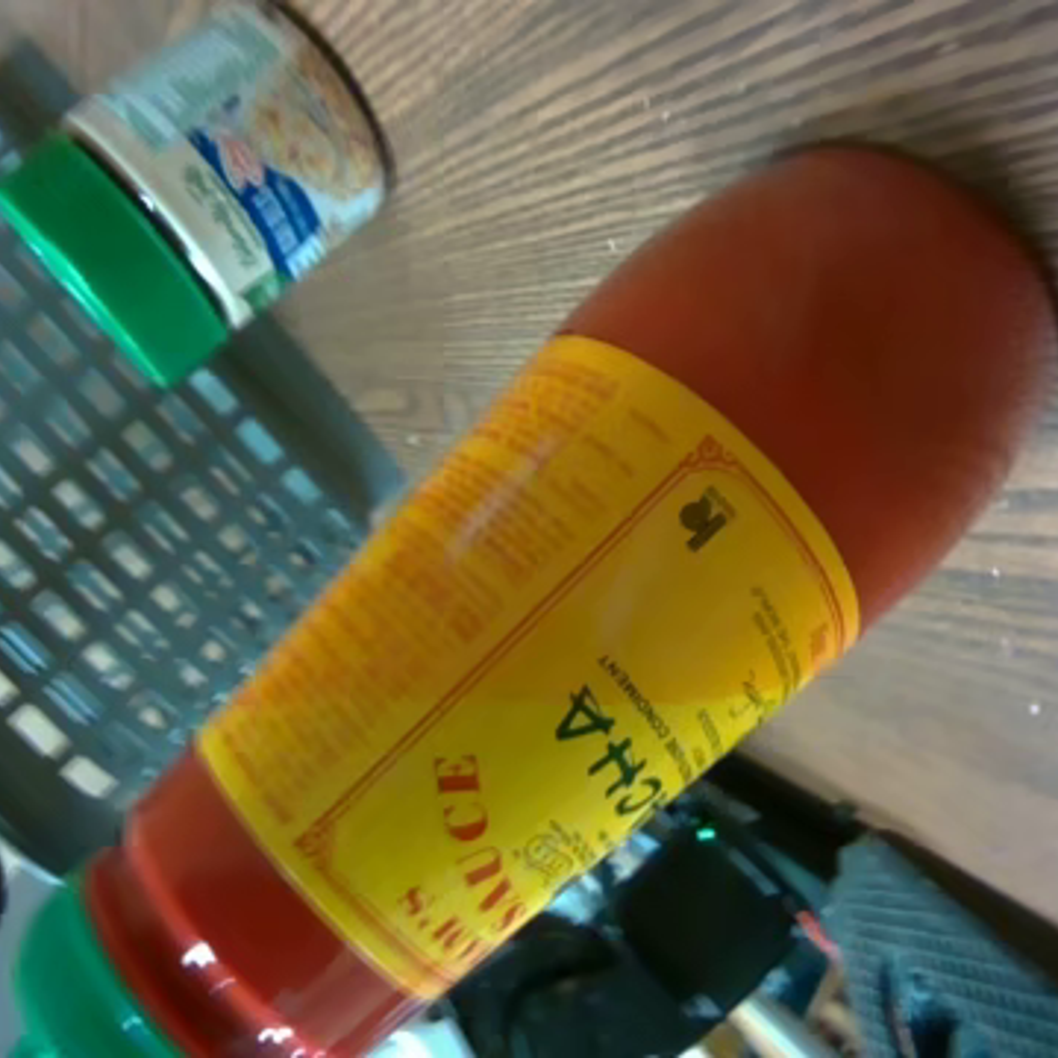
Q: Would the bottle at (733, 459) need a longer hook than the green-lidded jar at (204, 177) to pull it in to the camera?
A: no
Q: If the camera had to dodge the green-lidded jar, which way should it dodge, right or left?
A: right
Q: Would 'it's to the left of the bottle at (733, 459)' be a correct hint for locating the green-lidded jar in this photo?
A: yes
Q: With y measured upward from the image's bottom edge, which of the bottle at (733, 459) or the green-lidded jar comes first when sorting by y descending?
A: the green-lidded jar
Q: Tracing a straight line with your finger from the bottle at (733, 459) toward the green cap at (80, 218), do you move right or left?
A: left
